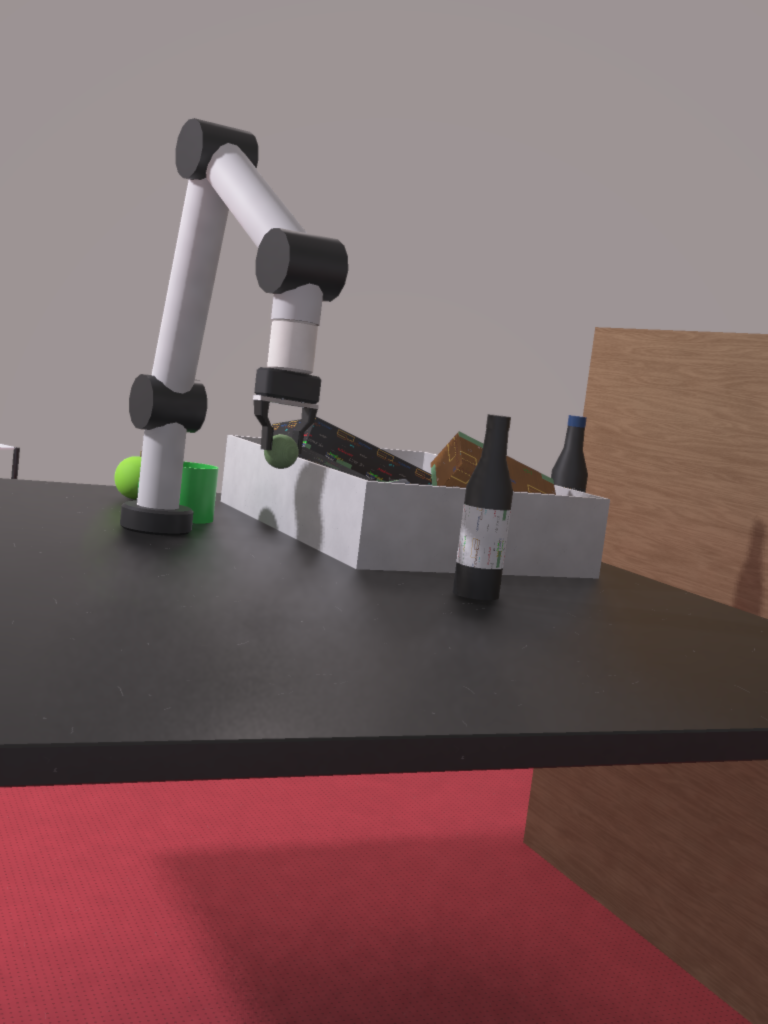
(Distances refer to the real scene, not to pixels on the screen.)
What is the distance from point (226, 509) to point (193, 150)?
2.183 feet

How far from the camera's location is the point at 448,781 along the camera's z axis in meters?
3.074

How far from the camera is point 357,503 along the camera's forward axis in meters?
1.648

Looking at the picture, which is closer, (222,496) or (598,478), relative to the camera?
(222,496)

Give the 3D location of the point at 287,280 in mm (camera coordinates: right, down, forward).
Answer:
(-115, -276, 1447)

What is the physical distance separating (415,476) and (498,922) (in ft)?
2.964

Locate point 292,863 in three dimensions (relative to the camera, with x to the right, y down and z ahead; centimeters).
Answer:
(-18.6, 71.4, 246.7)

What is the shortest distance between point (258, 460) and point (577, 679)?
957mm

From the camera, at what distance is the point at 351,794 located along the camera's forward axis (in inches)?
114.13

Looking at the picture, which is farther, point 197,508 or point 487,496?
point 197,508

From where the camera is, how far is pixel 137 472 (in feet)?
6.637

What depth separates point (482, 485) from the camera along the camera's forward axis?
151.4cm

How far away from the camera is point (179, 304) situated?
5.504ft

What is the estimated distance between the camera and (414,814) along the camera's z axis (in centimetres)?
281.9

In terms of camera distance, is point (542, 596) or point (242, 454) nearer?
point (542, 596)

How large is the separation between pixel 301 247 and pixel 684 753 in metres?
0.751

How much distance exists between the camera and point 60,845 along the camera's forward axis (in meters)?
2.419
